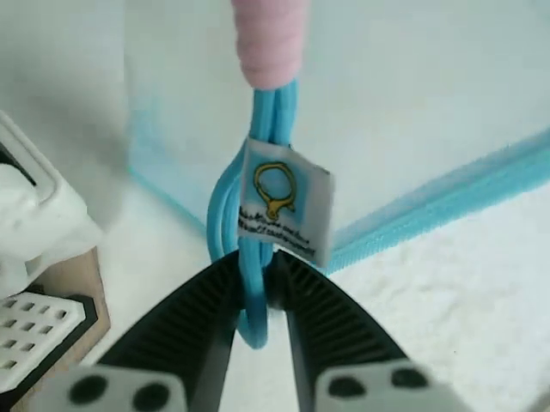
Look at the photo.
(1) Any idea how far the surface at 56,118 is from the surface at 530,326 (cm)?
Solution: 34.1
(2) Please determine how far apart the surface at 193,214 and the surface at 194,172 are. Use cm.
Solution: 2.9
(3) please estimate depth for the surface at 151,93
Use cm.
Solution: 26.7
